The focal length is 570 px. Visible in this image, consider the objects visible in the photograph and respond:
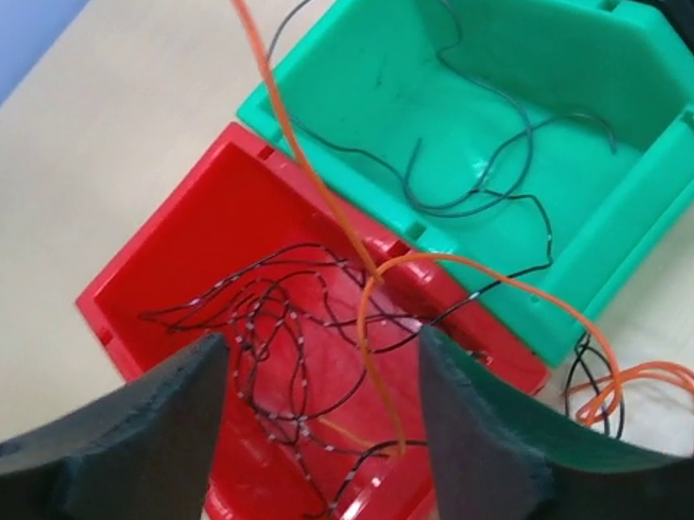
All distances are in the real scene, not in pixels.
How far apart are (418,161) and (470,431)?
24.1cm

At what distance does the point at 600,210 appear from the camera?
0.218 meters

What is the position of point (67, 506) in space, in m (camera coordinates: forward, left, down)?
(0.063, 0.031, 0.028)

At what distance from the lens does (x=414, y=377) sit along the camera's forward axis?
267mm

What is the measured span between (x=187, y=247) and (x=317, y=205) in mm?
89

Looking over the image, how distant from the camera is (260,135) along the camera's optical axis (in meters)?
0.268

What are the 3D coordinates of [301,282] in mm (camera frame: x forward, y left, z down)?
(314, 25, 12)

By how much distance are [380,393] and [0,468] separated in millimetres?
214

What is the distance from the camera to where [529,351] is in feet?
0.682

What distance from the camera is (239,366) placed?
31.0cm

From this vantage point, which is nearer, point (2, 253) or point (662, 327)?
point (662, 327)

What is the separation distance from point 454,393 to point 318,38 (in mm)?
219

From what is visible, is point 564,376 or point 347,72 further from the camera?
point 347,72

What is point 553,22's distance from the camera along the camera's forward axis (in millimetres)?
233

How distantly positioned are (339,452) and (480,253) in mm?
117

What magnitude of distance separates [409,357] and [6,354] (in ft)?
1.022

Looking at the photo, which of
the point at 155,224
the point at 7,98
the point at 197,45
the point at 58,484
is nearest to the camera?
the point at 58,484

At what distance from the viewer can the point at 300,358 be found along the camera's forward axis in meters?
0.295

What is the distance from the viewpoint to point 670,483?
0.041m

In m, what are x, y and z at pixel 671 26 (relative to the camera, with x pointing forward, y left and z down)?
(0.205, -0.117, -0.084)

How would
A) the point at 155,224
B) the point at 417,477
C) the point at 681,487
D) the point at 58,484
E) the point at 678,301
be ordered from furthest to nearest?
the point at 155,224
the point at 678,301
the point at 417,477
the point at 58,484
the point at 681,487

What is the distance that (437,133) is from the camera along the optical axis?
0.318 meters

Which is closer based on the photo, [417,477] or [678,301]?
[417,477]
